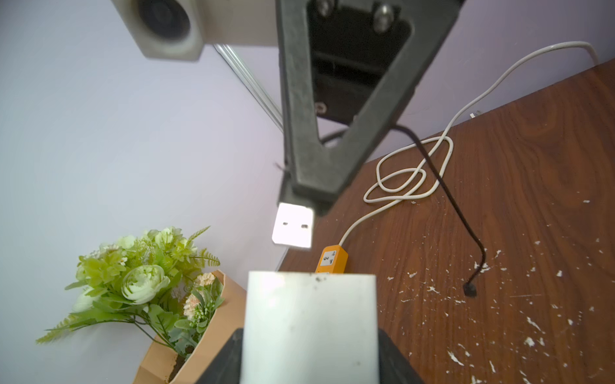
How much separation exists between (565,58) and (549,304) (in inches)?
16.96

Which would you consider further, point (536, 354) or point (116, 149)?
point (116, 149)

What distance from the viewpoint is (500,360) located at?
212mm

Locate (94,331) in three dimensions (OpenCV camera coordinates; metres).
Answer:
(-0.370, 0.226, 0.363)

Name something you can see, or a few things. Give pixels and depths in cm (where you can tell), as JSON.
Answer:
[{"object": "looped white cord", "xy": [411, 178]}, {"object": "white charger cube", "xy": [310, 321], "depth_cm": 7.1}, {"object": "black cable", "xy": [451, 199]}, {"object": "orange power strip", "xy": [331, 260], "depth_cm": 44.0}]

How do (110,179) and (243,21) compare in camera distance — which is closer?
(243,21)

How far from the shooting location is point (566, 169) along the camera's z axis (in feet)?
0.99

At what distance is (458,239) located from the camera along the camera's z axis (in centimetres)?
33.1

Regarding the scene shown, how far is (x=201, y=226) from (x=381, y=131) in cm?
54.6

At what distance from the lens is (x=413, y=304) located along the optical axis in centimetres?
30.6

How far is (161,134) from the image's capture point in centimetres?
51.8

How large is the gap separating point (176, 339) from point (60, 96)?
466 mm

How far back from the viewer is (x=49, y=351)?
0.33 metres

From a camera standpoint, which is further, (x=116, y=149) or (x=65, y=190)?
(x=116, y=149)

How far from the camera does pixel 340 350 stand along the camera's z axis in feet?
0.23

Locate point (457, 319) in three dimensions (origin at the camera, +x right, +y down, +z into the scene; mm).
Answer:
(184, 146, 260)

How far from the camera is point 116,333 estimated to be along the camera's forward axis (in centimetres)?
38.0

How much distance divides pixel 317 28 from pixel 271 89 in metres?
0.66
